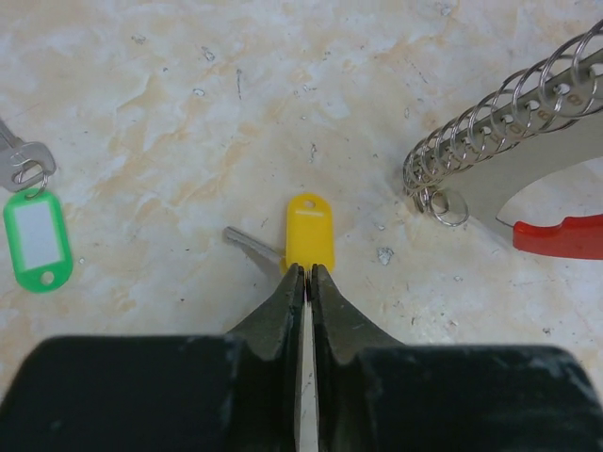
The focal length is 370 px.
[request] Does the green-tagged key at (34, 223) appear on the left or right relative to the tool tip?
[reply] left
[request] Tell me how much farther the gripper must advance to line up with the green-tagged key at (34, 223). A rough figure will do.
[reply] roughly 1 inch
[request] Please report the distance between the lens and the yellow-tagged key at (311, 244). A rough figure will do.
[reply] roughly 7 inches
